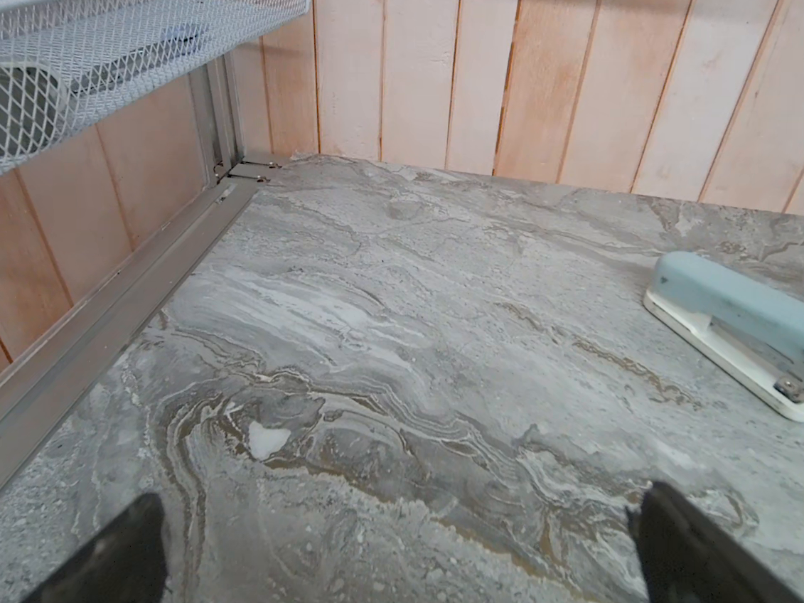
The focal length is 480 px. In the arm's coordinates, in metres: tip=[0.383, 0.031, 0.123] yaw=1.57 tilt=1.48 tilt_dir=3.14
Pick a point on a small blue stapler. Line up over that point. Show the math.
Small blue stapler: at (752, 330)
Where the gripper would land: below the image
Gap right in the image ≈ 0.192 m
Gap up in the image ≈ 0.140 m
Image right, in the arm's axes = (cos(yaw), sin(yaw)) = (cos(1.57), sin(1.57)) = (0.001, 1.000)
Image up, in the arm's axes = (-sin(yaw), cos(yaw)) = (-1.000, 0.001)
Move = gap right × image right + gap up × image up = 0.192 × (0.001, 1.000) + 0.140 × (-1.000, 0.001) = (-0.140, 0.192) m
Goal = tip + move = (0.383, 0.031) + (-0.140, 0.192) = (0.243, 0.223) m
Length of the move = √((-0.140)² + 0.192²) = 0.238 m
Lined up to begin with (within 0.02 m)? 0.238 ≥ 0.02, so no
